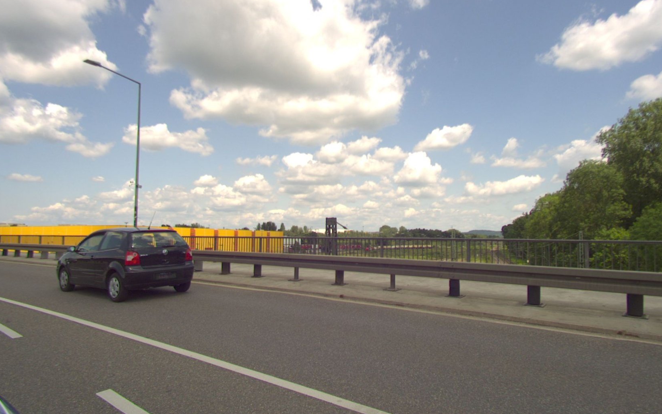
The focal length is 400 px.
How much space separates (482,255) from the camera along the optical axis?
9.73 metres

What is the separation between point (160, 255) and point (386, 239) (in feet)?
20.4

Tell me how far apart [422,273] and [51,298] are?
307 inches

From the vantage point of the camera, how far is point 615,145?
78.7 meters

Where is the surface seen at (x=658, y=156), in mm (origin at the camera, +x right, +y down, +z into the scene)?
(56768, -8453, 70515)

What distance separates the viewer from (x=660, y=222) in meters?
44.1

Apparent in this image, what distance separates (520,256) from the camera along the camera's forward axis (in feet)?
30.5

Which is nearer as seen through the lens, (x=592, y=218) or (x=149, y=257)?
(x=149, y=257)

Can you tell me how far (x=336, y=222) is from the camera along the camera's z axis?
16959 millimetres

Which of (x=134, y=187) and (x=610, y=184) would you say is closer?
(x=134, y=187)

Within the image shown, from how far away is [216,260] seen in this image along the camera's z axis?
26.5 ft

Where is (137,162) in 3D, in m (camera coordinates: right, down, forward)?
(-9.51, -2.12, 19.66)

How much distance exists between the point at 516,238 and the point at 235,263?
6.95 m

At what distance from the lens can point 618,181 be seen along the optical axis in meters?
67.4

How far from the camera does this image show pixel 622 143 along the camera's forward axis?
2936 inches

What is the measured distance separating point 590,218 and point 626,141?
47.9 feet

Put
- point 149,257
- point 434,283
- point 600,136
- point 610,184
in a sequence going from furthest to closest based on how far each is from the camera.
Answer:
point 600,136 > point 610,184 > point 434,283 > point 149,257

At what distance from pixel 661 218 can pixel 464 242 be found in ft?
165

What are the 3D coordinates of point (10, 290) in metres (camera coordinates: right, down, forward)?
(-7.80, 1.97, 9.66)

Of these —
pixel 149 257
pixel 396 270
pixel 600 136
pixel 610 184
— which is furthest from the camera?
pixel 600 136

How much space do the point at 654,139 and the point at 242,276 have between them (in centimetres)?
8480

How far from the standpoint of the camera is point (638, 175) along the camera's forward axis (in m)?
71.1

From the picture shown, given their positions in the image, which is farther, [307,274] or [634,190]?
[634,190]
